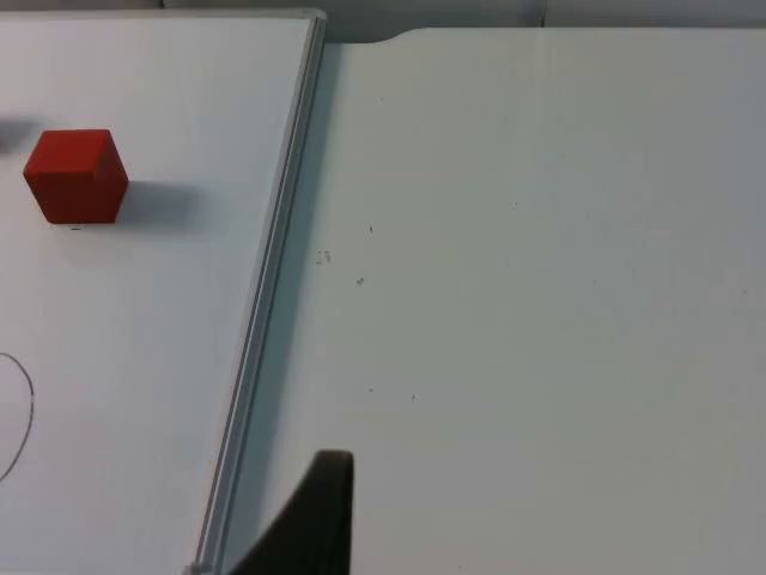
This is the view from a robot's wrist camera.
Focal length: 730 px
Any idea how wide the red cube is?
Options: 2.9 inches | 5.5 inches
2.9 inches
Please give distance of the drawn circle at (x=22, y=389) from the red cube at (x=76, y=176).
Options: 6.0 inches | 1.8 inches | 3.3 inches
6.0 inches
